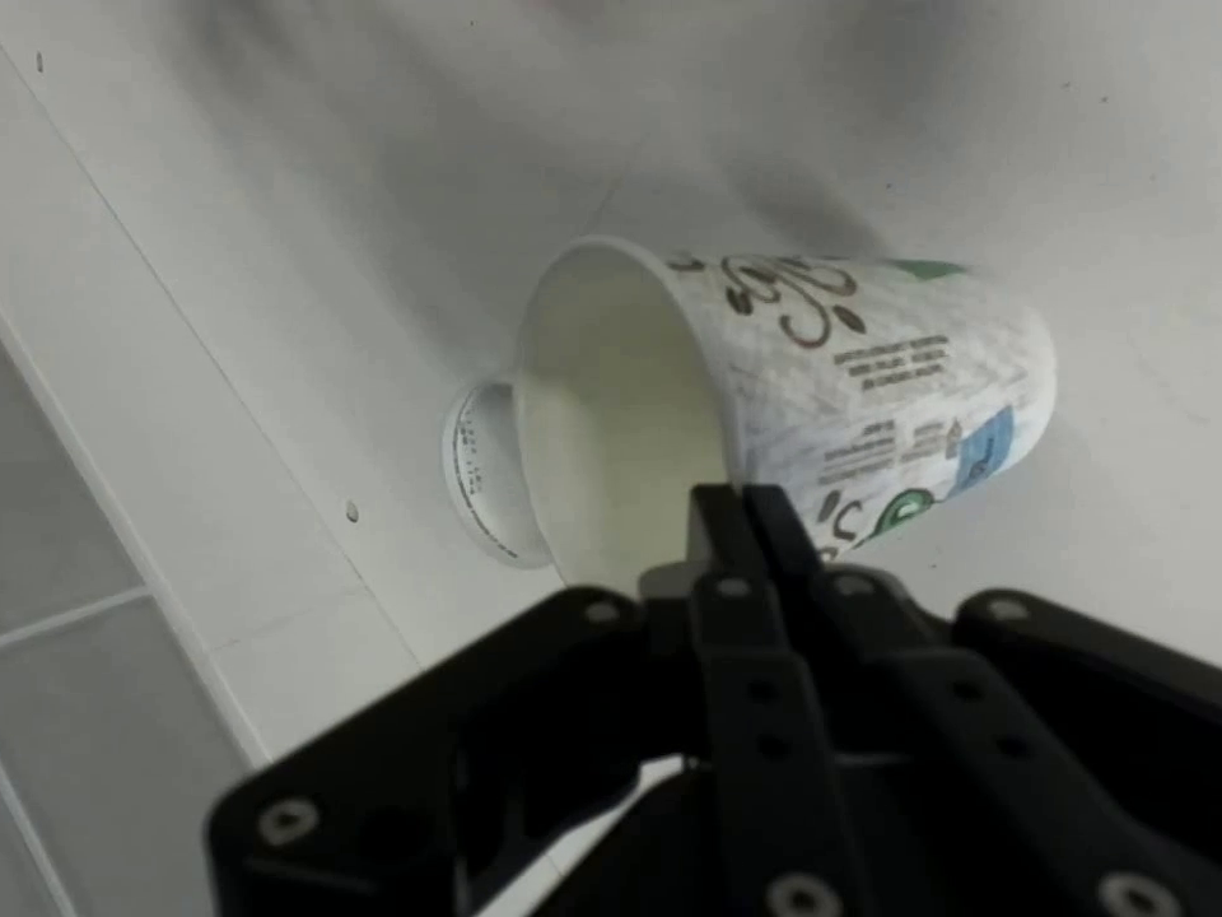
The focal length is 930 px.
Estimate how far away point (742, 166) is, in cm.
32.6
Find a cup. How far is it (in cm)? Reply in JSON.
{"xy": [833, 377], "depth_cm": 18.8}
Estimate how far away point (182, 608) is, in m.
0.50
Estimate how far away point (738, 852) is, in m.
0.07
